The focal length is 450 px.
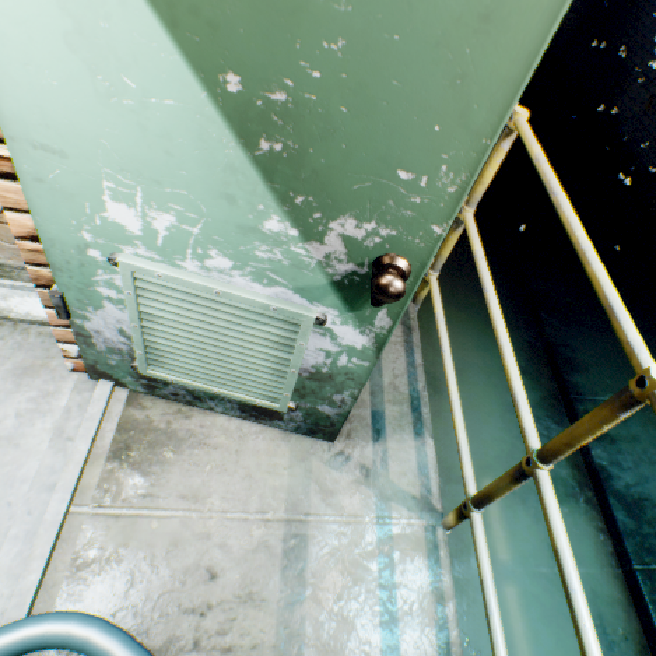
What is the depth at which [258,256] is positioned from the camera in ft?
4.10

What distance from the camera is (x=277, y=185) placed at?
1.05m

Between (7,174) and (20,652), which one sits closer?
(7,174)

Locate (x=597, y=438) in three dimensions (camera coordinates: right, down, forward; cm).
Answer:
(216, 87, 343)

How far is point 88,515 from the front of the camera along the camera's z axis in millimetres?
1744

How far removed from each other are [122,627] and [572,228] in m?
1.89

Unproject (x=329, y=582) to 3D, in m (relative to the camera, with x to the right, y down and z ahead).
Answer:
(0.02, 0.94, 1.75)

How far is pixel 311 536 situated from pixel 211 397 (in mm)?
682

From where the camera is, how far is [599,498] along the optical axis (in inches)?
127

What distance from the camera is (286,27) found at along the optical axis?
79 centimetres

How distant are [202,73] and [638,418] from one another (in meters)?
4.12

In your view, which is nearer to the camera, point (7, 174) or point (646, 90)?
point (7, 174)

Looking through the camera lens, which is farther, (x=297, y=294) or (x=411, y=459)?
(x=411, y=459)

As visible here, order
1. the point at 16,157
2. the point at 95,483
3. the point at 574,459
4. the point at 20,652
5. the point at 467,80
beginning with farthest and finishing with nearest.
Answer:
the point at 574,459 > the point at 95,483 > the point at 20,652 > the point at 16,157 > the point at 467,80

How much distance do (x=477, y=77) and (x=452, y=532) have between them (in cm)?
285

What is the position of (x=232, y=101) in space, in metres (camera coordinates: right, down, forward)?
(-0.19, -0.47, 0.92)

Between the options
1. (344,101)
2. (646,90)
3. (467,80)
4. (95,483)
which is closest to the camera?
(467,80)

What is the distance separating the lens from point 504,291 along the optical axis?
14.5 ft

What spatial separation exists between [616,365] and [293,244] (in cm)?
387

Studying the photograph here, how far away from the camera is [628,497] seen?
317cm

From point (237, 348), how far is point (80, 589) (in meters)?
0.92

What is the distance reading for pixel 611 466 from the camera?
10.8ft

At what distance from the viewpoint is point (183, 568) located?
170 cm
